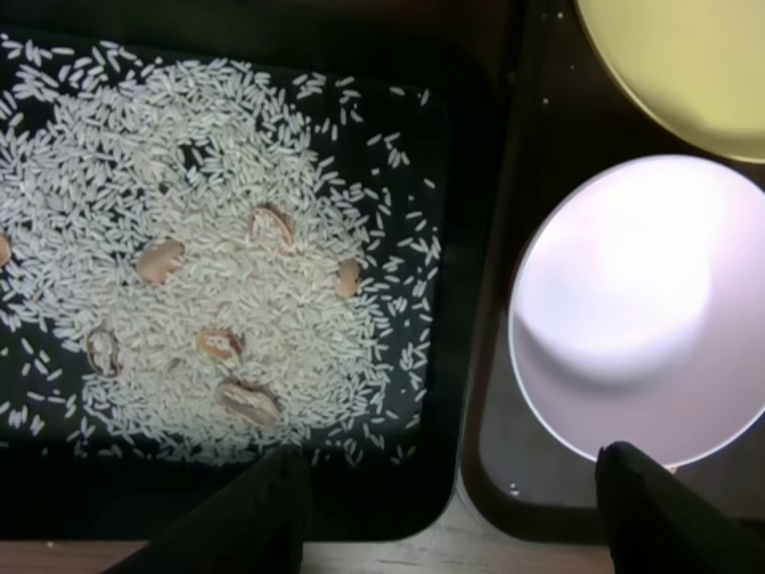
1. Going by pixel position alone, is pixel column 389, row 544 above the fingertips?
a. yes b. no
b. no
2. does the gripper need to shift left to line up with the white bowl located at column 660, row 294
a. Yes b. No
b. No
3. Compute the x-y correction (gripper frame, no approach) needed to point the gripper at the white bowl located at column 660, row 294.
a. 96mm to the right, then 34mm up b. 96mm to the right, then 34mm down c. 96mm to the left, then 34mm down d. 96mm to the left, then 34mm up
b. 96mm to the right, then 34mm down
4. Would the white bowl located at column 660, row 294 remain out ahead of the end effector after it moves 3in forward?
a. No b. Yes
b. Yes
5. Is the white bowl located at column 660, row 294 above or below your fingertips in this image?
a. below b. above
b. above
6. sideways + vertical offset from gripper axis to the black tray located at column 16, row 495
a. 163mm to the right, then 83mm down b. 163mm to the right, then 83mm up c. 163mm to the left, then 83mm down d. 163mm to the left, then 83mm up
c. 163mm to the left, then 83mm down
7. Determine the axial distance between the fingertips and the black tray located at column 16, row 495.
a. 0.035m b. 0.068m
b. 0.068m
